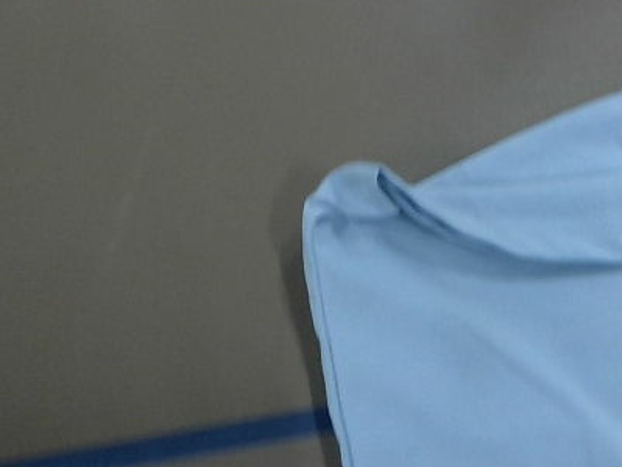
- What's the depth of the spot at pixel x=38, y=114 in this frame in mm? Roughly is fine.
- 313 mm.
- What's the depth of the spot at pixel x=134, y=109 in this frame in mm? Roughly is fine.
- 315 mm.
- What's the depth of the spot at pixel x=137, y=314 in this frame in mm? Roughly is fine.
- 282 mm.
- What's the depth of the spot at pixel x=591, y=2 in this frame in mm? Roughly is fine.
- 345 mm.
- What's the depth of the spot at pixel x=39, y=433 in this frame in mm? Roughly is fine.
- 265 mm.
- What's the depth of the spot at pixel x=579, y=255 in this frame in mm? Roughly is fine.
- 292 mm.
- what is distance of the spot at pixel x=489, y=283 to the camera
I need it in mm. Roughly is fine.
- 287 mm.
